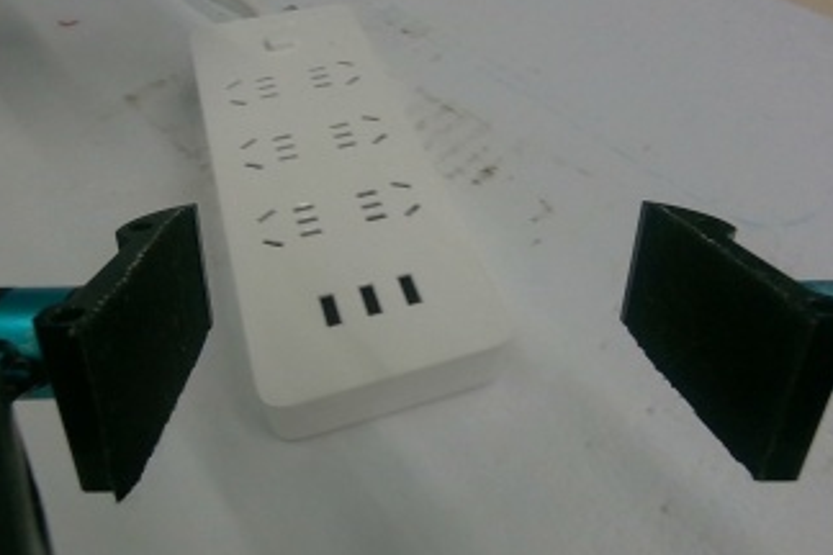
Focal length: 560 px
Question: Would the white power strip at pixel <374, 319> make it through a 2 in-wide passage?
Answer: No

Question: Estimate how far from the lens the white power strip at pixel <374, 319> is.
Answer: 18.6 cm

